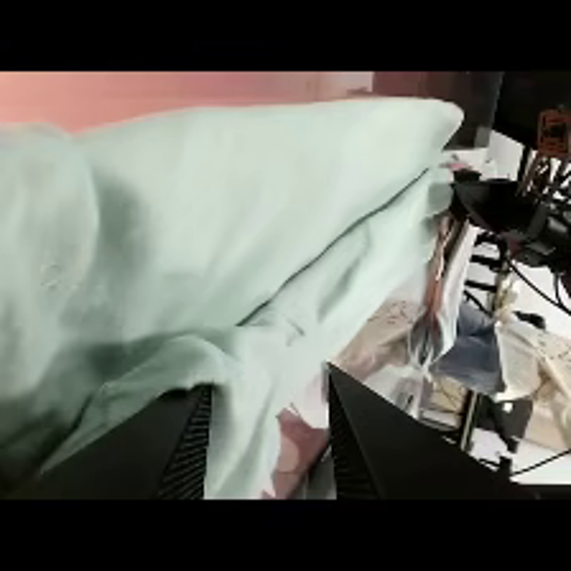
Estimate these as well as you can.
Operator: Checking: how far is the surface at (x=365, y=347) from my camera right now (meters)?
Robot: 0.691 meters.
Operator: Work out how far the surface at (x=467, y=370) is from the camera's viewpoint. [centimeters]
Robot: 230.1 centimeters.
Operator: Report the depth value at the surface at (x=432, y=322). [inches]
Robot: 39.4 inches.
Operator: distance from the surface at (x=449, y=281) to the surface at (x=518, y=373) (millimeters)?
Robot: 1473 millimeters.
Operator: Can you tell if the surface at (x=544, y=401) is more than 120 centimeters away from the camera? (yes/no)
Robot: Yes.
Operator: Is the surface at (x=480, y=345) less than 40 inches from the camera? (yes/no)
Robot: No.
